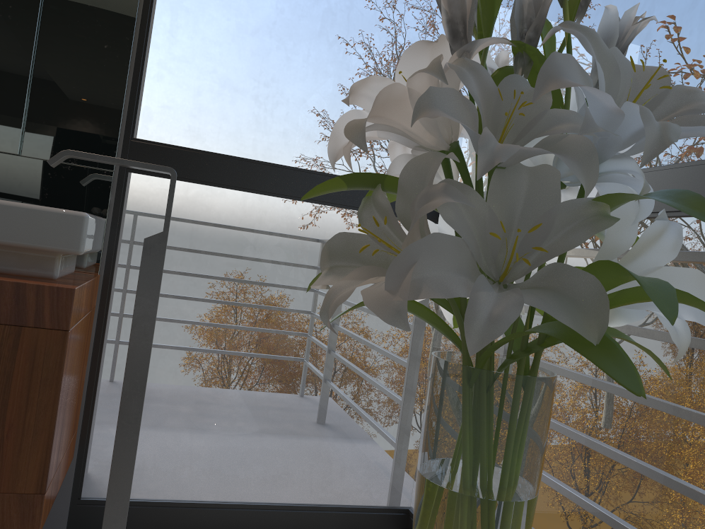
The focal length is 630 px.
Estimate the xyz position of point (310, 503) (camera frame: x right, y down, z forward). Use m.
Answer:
(-0.41, 2.30, 6.05)

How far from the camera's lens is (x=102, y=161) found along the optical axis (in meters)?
1.39

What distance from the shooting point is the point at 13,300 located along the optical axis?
1178 millimetres

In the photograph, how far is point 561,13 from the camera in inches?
146

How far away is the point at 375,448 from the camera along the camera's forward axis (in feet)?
23.9

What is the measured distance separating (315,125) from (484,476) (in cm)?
395

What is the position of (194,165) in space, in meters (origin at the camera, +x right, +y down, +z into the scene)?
(-0.44, -0.27, 1.73)

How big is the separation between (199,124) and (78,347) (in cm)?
293

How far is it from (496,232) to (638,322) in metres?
2.80

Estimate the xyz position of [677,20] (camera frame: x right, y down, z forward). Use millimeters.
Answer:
(1638, -1227, 3150)

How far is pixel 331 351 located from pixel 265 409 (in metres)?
1.01

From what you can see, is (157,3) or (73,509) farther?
(157,3)

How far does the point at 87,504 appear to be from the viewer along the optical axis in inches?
66.4

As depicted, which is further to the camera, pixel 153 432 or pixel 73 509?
pixel 153 432

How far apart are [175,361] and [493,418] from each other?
3.54m

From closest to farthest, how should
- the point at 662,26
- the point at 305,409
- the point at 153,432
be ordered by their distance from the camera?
the point at 153,432 → the point at 305,409 → the point at 662,26

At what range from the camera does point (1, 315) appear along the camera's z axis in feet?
3.85

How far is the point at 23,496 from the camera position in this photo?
1197 mm

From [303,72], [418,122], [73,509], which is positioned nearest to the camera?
[418,122]

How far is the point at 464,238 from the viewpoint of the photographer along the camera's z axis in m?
0.60

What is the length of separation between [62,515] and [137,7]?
1.36 meters

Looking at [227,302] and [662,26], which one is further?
[662,26]

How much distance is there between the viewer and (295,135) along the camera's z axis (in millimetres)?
4367
